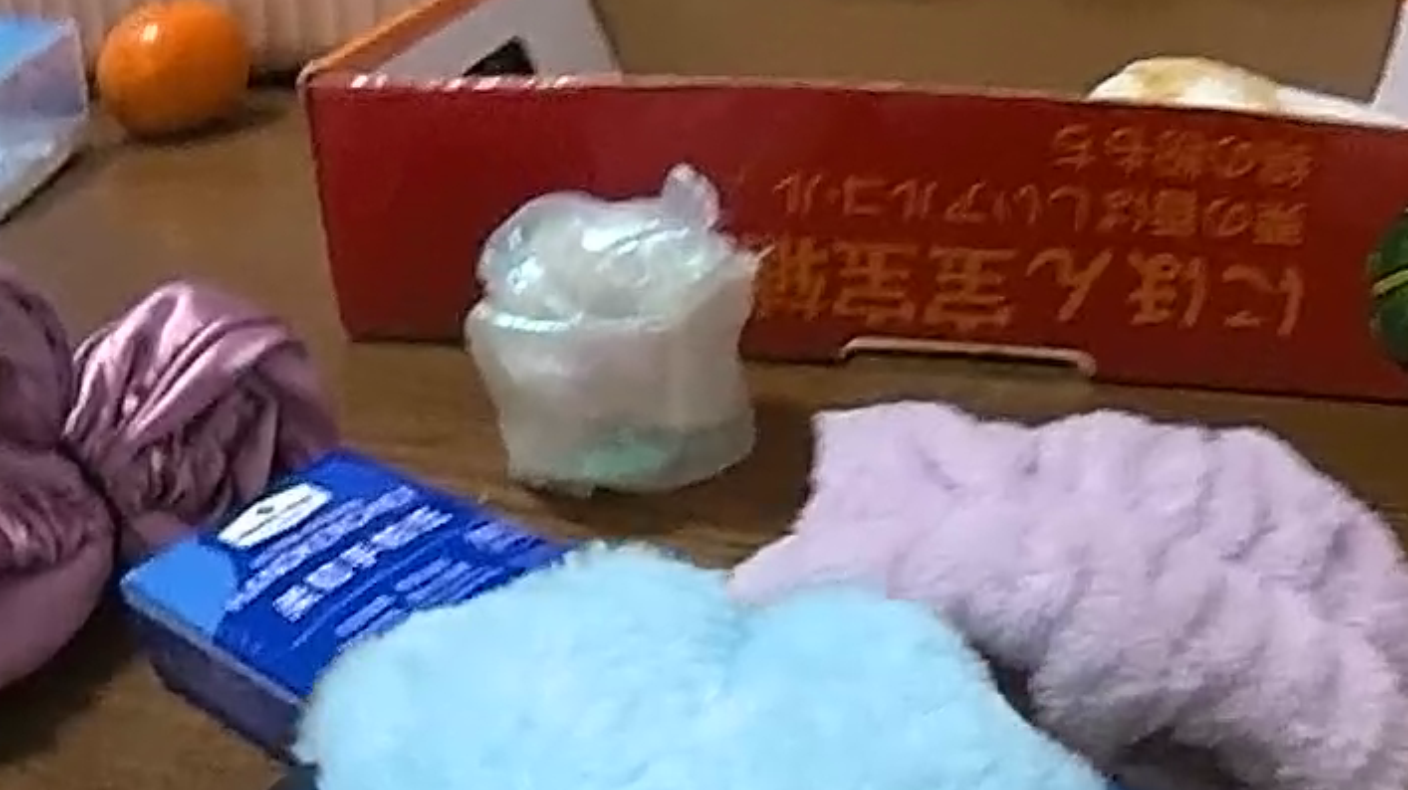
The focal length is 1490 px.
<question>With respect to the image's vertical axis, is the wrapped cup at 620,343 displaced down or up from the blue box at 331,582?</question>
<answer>Up.</answer>
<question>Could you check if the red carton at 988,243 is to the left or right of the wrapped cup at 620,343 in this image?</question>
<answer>Right.</answer>
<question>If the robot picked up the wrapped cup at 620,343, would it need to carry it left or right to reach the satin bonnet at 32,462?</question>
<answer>Left.</answer>
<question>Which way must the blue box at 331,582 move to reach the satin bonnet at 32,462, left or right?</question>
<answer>Left.</answer>
